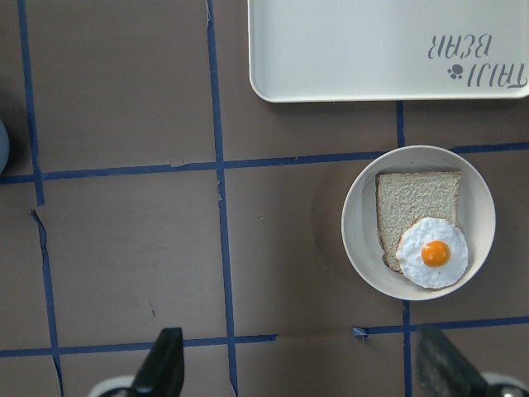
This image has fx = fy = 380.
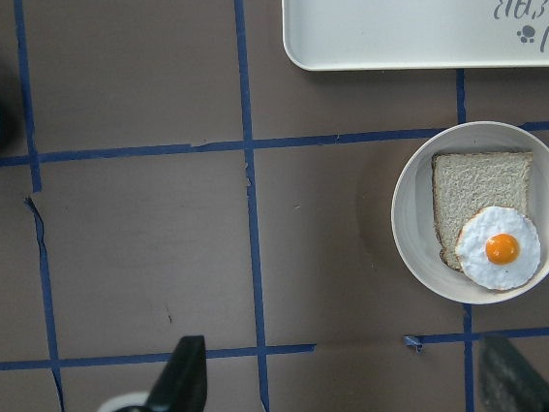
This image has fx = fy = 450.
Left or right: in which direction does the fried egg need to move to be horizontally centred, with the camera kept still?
Left.
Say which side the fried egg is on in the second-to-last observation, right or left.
Right.
